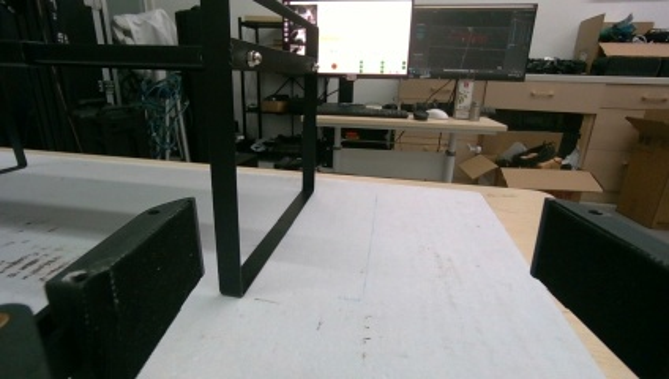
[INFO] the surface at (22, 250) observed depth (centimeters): 26
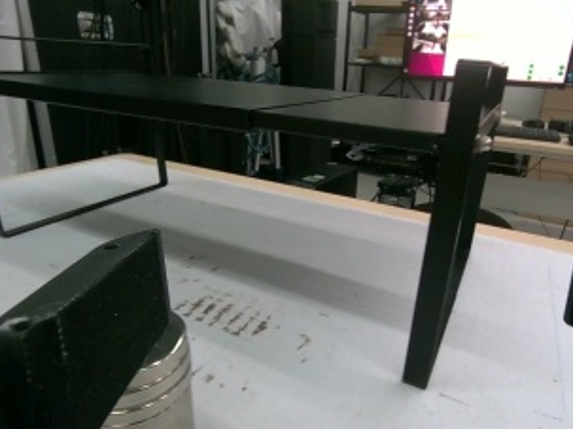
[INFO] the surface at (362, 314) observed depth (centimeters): 30
